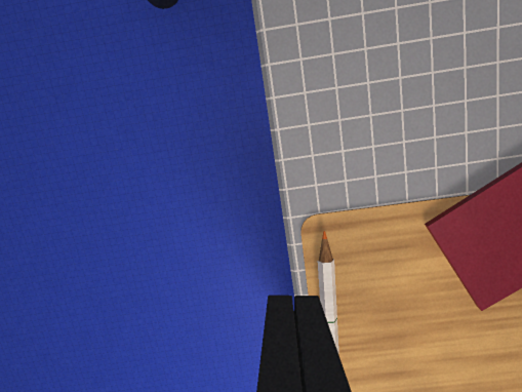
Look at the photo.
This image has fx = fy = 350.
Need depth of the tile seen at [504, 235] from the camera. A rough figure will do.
6 inches.

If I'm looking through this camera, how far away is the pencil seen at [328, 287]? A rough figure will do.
7 inches.

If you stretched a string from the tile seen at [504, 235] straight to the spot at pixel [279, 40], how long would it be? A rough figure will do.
5 inches.

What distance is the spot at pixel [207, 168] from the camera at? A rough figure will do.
37 inches.

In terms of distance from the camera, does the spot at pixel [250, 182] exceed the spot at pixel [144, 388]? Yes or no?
No.

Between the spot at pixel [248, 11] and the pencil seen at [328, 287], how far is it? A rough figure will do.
33 inches.

